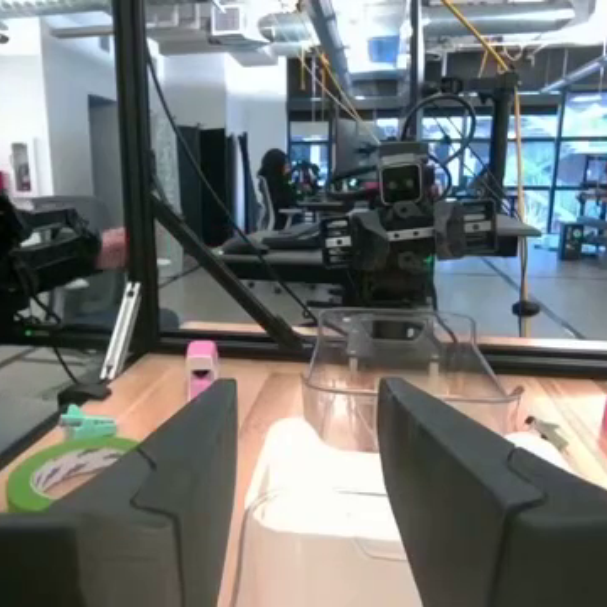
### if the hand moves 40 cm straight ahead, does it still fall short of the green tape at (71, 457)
No.

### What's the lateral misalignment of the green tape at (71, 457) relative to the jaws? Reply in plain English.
Something like 17.9 cm left.

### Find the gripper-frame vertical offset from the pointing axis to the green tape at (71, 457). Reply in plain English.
You'd move 24.0 cm down.

